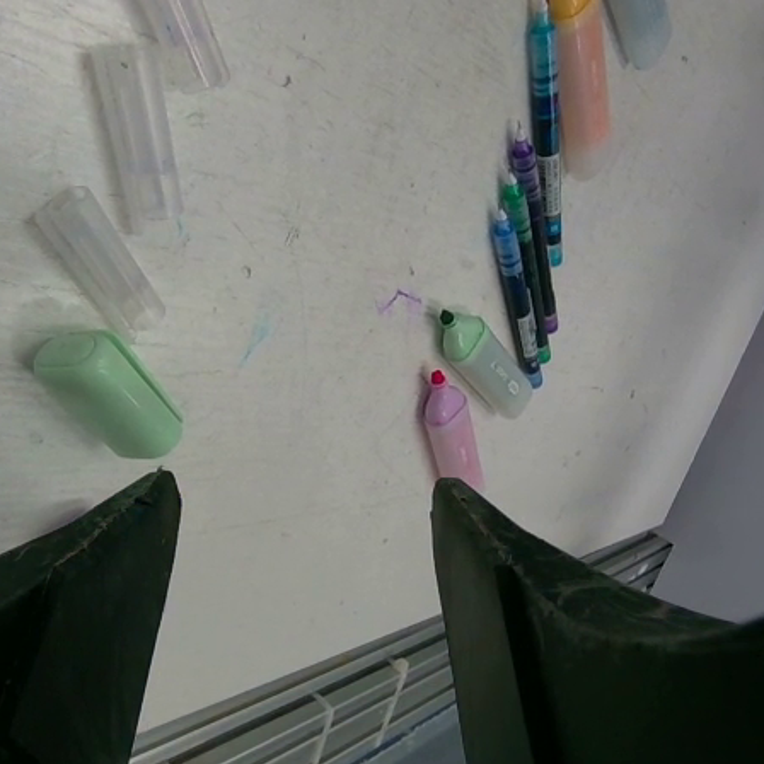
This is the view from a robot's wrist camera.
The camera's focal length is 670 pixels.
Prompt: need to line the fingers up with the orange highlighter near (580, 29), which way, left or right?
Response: Should be right.

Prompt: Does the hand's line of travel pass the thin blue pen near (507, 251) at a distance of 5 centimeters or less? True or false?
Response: false

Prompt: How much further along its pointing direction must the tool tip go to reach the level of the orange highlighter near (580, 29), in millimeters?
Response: The orange highlighter near (580, 29): 194 millimeters.

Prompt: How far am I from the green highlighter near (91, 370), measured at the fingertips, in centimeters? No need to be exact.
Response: I'd put it at 6 centimeters.

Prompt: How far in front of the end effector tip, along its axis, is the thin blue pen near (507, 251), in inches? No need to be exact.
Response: Approximately 6 inches.

